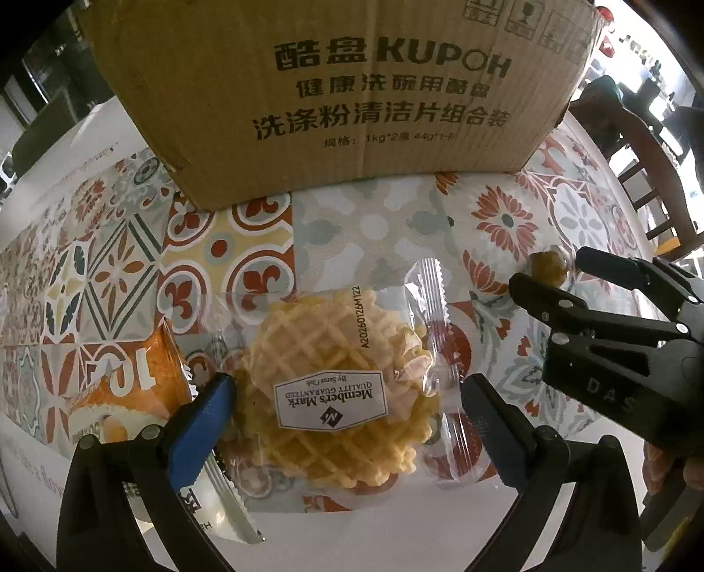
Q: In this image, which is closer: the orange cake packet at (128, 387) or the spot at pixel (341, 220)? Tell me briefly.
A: The orange cake packet at (128, 387).
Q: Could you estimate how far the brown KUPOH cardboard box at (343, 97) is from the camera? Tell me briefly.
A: Approximately 9.1cm.
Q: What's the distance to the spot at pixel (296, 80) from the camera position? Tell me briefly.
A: Looks like 7.8cm.
